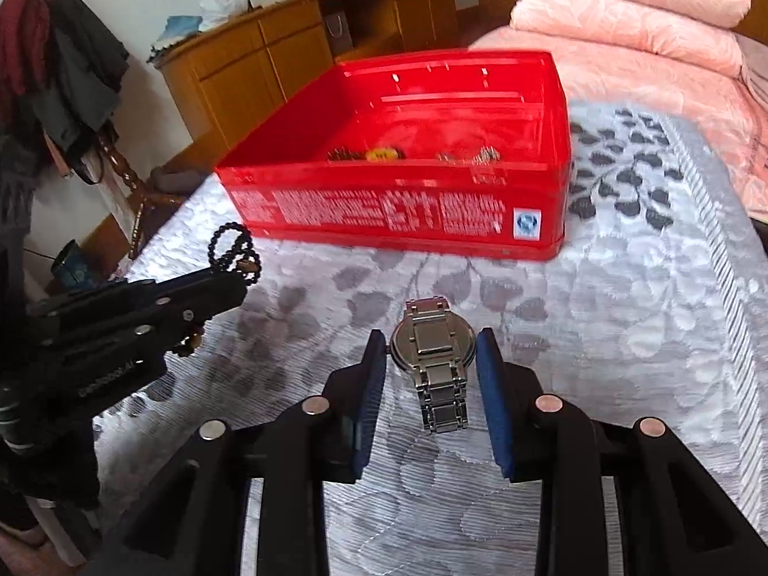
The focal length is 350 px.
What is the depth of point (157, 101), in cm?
130.5
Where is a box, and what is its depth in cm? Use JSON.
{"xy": [429, 105], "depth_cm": 38.1}
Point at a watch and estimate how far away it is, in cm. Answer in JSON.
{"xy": [432, 345], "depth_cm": 11.3}
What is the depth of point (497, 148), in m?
0.301
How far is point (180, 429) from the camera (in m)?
0.153
